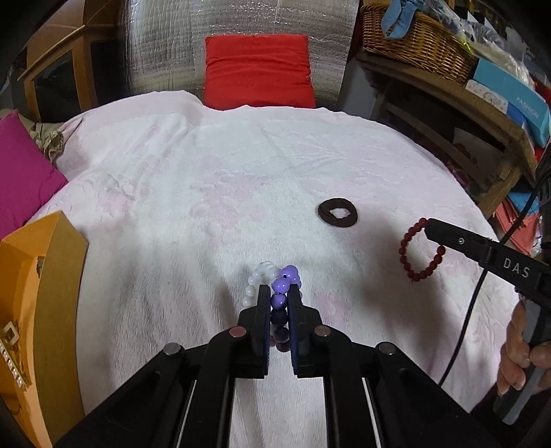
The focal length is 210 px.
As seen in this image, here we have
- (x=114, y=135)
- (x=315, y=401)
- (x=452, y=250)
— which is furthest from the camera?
(x=114, y=135)

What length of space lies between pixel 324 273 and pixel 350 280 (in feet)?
0.09

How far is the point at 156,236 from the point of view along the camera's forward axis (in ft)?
0.69

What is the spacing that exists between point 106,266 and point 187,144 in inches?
10.70

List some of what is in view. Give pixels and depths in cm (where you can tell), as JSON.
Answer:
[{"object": "open orange jewelry box", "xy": [41, 293]}, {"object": "white blanket", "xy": [206, 193], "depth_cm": 25.1}, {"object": "wicker basket", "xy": [420, 41]}, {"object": "purple bead bracelet", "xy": [282, 284]}, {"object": "red cushion", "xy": [258, 69], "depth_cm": 56.8}, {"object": "white bead bracelet", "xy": [256, 281]}]

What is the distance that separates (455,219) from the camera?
0.931ft

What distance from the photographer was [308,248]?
212 mm

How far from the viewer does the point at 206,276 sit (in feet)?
0.61

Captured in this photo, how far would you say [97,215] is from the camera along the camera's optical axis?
0.715ft

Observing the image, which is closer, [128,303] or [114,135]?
[128,303]

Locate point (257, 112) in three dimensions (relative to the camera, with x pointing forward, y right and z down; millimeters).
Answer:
(490, -48, -328)

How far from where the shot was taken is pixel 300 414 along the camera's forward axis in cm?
11.7

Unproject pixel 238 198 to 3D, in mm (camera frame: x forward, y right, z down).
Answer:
(248, -45, -45)

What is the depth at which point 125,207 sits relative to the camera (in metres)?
0.23

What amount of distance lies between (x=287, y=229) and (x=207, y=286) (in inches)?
4.00

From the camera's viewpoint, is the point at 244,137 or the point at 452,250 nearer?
the point at 452,250

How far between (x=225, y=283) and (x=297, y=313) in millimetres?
110

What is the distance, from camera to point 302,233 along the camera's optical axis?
0.22 m
